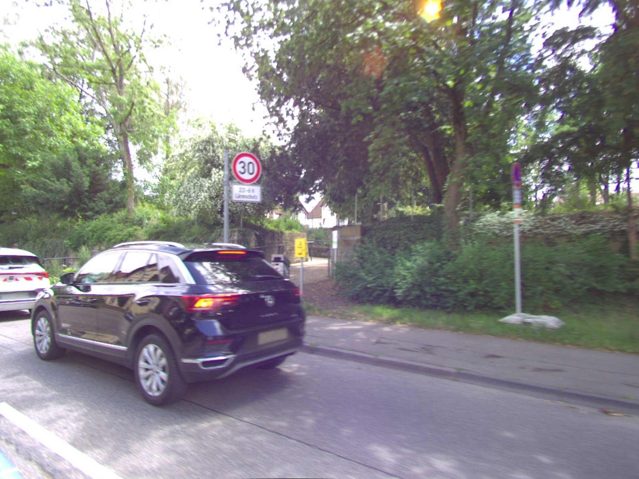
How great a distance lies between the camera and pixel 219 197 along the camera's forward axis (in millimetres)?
14030

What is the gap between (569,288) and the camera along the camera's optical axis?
8.13 metres

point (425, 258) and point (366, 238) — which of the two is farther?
point (366, 238)

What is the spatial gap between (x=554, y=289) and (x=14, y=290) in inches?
424

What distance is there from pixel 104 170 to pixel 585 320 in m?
21.2

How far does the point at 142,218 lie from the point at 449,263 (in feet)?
46.4

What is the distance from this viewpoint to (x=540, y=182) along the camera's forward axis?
817 centimetres

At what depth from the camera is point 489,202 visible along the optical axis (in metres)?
11.0

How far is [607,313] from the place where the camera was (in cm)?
741

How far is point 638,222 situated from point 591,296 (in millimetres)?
2069

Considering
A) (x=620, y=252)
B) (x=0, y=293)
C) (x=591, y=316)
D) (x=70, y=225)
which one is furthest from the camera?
(x=70, y=225)

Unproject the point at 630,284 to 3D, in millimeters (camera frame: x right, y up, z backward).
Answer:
(5614, -797, -7627)

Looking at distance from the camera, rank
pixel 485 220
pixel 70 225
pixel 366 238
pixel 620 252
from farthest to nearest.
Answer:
pixel 70 225
pixel 366 238
pixel 485 220
pixel 620 252

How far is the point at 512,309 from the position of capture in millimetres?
7045

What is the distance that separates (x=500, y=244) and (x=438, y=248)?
1.47 m

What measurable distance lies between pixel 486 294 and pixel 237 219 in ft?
30.5

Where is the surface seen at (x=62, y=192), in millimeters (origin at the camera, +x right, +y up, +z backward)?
(-12404, 2192, -18391)

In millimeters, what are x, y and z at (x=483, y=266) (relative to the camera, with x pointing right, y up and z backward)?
(3074, -495, -7729)

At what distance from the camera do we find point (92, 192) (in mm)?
21277

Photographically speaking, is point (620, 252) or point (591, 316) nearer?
point (591, 316)

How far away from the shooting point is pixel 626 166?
7337mm

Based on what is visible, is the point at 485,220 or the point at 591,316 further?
the point at 485,220

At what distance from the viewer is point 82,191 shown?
19.1 meters
